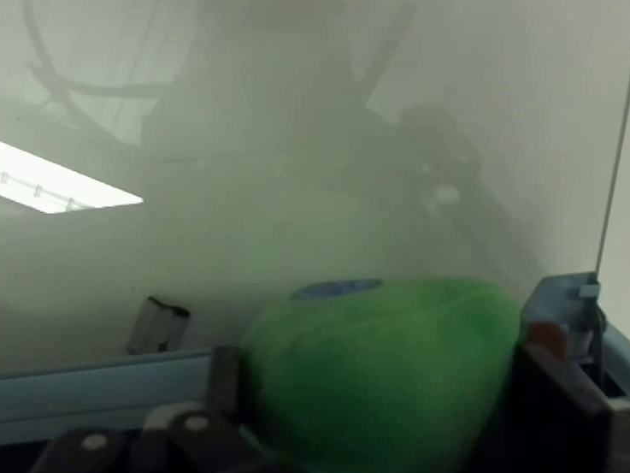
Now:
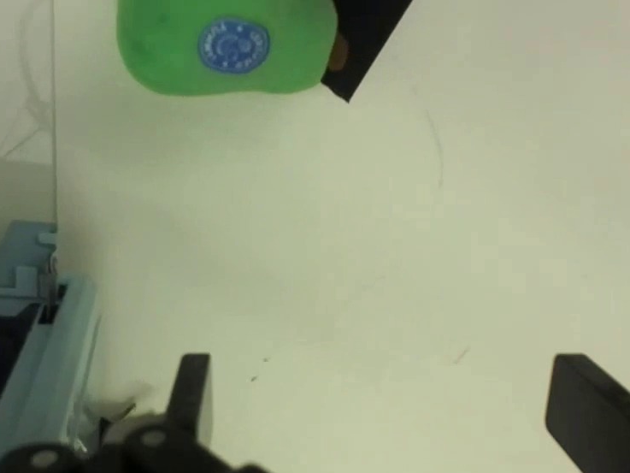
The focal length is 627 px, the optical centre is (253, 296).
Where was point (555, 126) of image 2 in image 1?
out of view
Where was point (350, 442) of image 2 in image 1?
out of view
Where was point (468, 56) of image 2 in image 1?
out of view
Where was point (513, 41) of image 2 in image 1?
out of view
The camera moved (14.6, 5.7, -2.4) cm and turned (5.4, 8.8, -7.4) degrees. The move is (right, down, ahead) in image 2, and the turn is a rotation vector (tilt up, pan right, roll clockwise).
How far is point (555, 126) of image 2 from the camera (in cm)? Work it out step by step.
In image 1: out of view, so can't triangulate
Depth ≈ 28.0 cm
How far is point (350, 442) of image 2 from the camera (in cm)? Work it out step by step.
In image 1: out of view, so can't triangulate
Depth ≈ 33.8 cm
